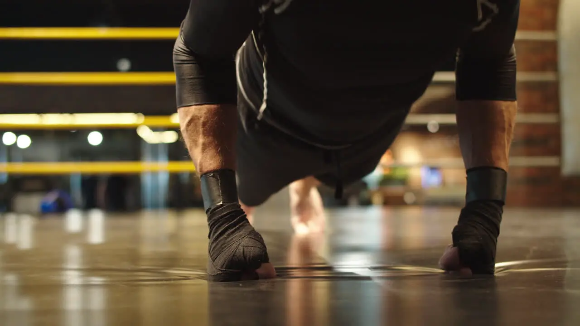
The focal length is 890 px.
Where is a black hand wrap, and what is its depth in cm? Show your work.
Position in the image: (229, 231)
Opposite edges: (215, 171), (240, 278)
Span in pixels = √((240 - 215)² + (278 - 171)²) = 110 px
Physical span ≈ 16.5 cm
Depth = focal length × physical span / span in pixels = 890 × 16.5 / 110 = 133.5 cm
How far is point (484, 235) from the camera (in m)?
1.367
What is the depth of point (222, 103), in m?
1.402
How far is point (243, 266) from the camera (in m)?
1.311
